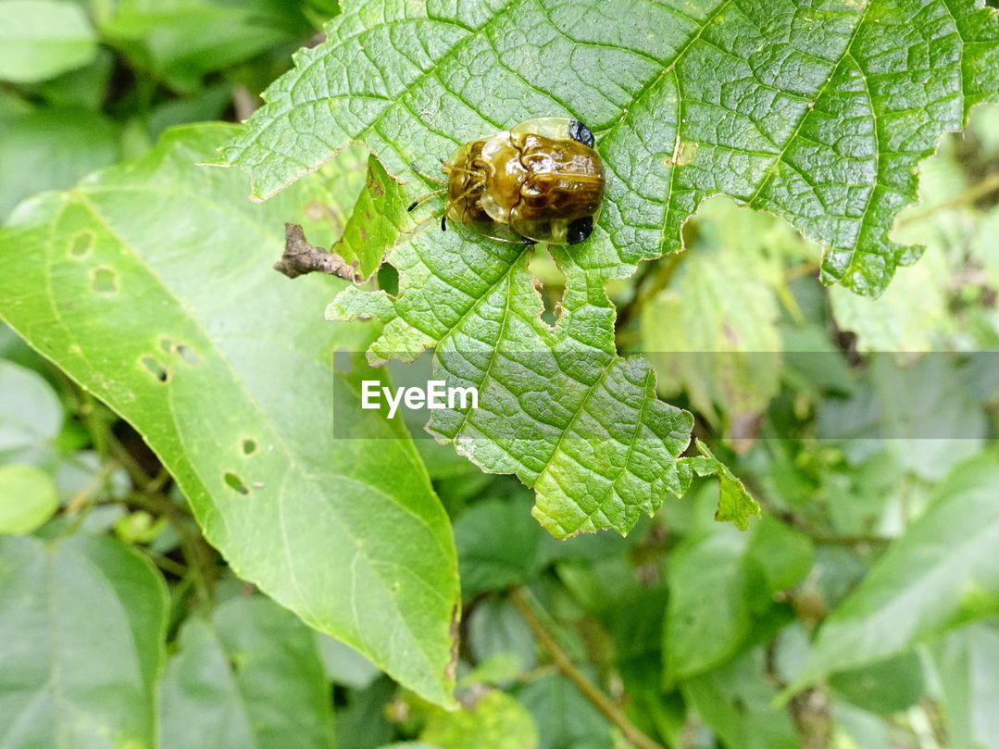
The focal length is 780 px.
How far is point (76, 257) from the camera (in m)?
0.067
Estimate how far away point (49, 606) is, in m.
0.076
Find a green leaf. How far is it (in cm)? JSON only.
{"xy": [239, 385], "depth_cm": 6.2}
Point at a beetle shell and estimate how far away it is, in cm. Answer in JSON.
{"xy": [528, 182], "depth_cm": 6.0}
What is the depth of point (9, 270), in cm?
6.6
